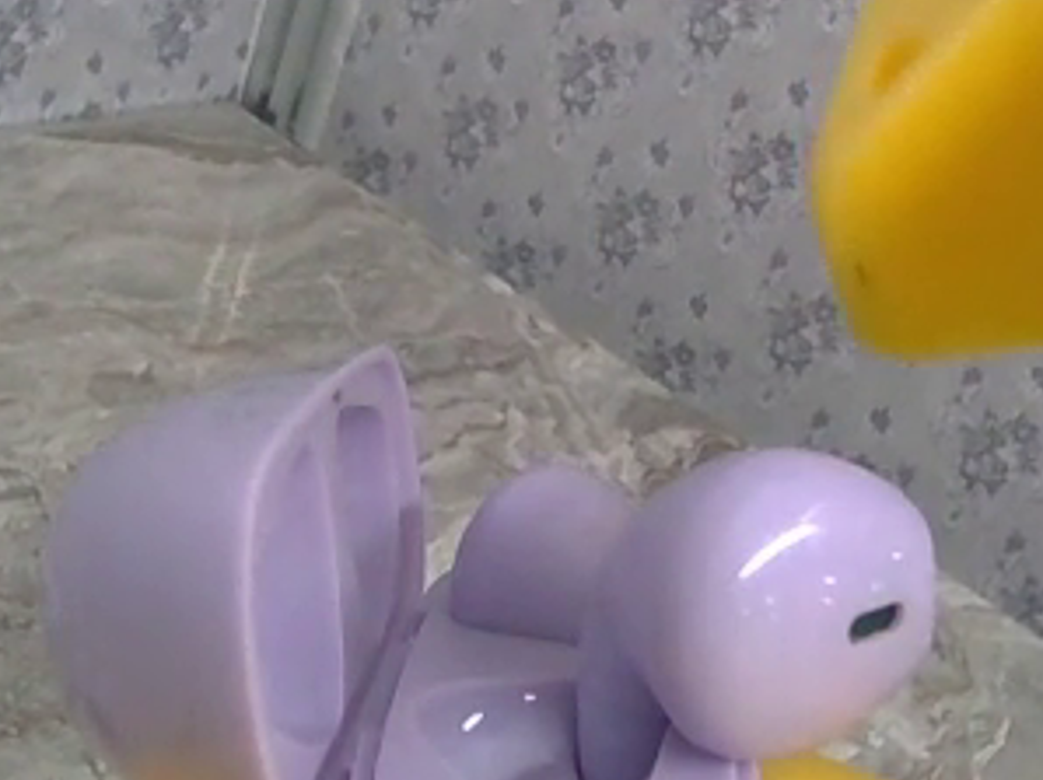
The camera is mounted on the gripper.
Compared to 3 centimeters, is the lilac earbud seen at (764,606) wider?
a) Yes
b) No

b) No

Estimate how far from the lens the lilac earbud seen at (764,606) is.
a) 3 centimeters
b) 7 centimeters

b) 7 centimeters

